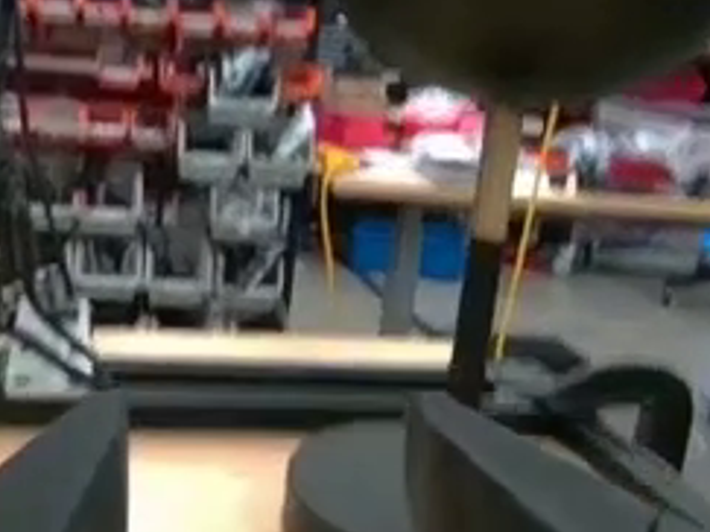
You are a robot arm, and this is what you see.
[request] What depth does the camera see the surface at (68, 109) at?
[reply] 204 cm
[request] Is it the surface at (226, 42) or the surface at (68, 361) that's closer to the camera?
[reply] the surface at (68, 361)
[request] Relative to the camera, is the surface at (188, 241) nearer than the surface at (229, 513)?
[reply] no
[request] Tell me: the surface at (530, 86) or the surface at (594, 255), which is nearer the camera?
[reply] the surface at (530, 86)
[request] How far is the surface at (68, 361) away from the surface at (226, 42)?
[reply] 165 cm
